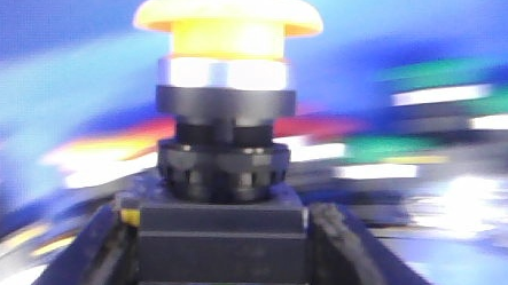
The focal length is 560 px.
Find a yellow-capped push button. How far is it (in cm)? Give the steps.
Pixel: (213, 24)
Endpoints: (135, 25), (321, 25)
Size in pixels = 321 - 135 = 186 px
Real size ≈ 3.6 cm
Depth = focal length · real size / size in pixels = 560 · 3.6 / 186 = 10.8 cm
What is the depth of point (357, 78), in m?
0.276
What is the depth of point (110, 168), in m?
0.237
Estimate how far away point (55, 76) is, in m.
0.260
